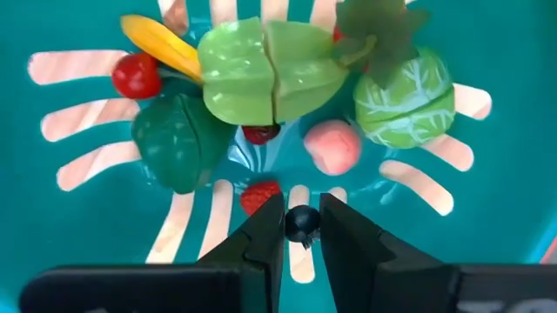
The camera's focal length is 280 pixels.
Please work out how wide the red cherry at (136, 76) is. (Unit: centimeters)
2.4 cm.

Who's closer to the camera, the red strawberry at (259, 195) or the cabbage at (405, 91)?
The cabbage.

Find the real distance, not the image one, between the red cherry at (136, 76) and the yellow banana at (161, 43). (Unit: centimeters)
2.2 cm.

